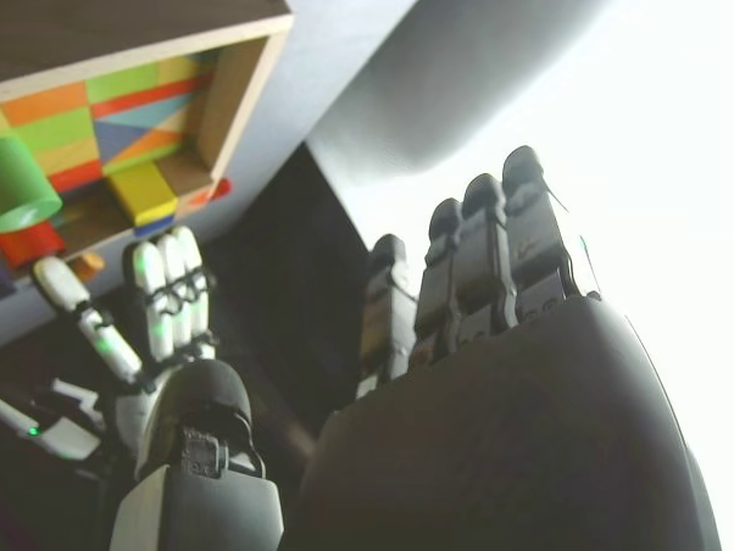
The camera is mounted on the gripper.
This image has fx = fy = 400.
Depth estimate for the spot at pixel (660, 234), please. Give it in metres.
Depth: 0.422 metres.
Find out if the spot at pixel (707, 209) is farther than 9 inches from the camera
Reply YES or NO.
YES
